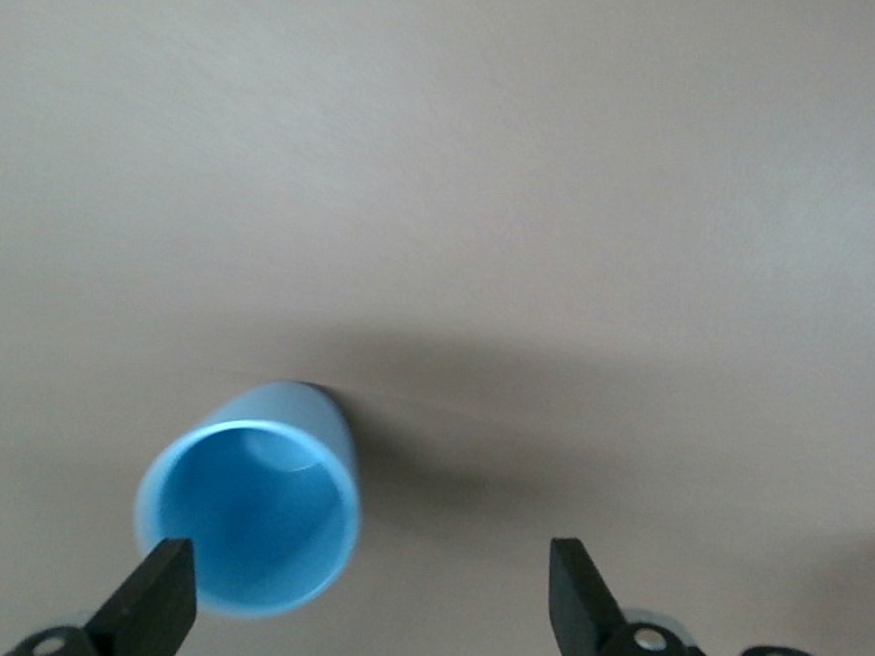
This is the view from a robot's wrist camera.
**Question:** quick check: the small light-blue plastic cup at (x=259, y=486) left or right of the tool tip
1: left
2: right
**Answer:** 1: left

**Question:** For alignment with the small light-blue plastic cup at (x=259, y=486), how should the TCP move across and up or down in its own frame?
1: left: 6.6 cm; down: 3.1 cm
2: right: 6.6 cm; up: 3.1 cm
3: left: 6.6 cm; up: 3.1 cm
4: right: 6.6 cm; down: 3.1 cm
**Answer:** 1: left: 6.6 cm; down: 3.1 cm

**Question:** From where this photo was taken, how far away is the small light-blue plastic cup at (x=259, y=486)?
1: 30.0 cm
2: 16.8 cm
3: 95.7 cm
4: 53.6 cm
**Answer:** 1: 30.0 cm

